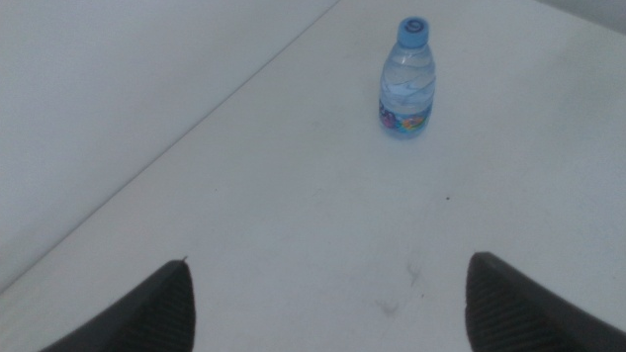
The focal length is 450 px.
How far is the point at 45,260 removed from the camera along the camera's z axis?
22.66 inches

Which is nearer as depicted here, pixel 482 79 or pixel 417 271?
pixel 417 271

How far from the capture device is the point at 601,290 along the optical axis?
1.500ft

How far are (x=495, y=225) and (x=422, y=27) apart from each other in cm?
23.4

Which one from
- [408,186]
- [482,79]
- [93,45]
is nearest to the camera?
[93,45]

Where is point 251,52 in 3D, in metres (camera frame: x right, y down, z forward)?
(-0.091, -0.183, 0.666)

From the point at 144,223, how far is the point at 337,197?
253 mm

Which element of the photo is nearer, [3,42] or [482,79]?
[3,42]

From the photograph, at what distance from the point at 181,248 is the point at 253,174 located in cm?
13.2

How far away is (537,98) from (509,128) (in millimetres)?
62

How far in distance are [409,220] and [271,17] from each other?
35.7 centimetres

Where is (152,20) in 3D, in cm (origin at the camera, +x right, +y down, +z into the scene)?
(-18.2, -17.8, 51.3)

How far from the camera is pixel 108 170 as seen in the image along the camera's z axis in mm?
590

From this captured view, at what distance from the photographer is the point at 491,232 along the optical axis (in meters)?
0.504

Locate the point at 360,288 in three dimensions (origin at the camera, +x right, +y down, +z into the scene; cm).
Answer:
(5.2, 12.4, 49.5)

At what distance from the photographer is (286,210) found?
0.565 meters

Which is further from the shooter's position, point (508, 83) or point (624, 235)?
point (508, 83)

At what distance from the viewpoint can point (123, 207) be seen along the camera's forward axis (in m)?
0.603

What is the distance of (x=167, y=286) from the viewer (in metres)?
0.102

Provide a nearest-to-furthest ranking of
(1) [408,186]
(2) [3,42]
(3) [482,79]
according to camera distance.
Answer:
(2) [3,42], (1) [408,186], (3) [482,79]

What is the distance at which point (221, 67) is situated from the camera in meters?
0.637

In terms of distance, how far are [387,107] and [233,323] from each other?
305 millimetres

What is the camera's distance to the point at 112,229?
0.586 m
